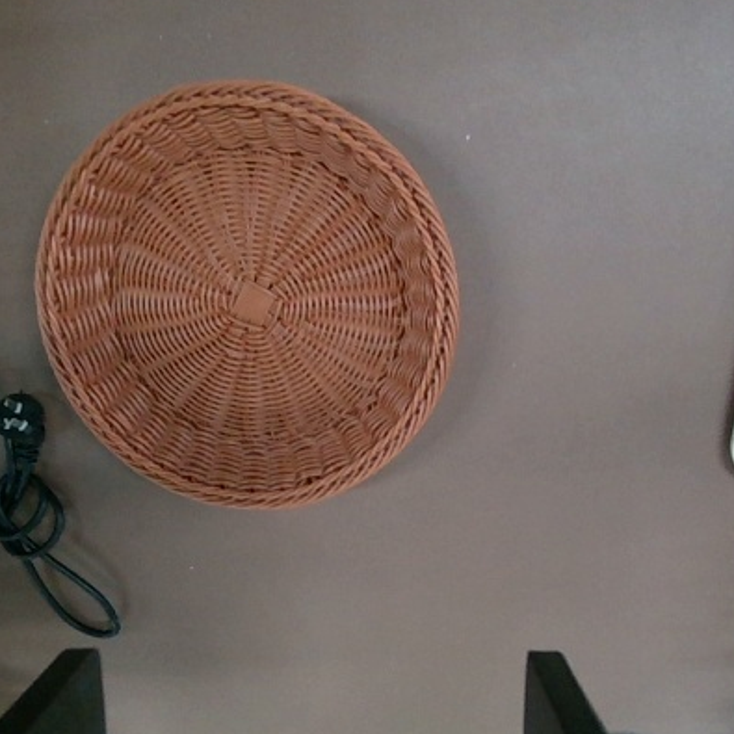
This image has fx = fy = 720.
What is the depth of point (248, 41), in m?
0.492
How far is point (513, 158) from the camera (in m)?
0.511
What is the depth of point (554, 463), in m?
0.582
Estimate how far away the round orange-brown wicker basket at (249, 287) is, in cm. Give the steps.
Real span ≈ 28.9 cm
Edges: (248, 82), (248, 506)
Span in the image = 506 − 82 = 424 px
Depth = focal length × real span ÷ span in the image = 720 × 28.9 ÷ 424 = 49.1 cm
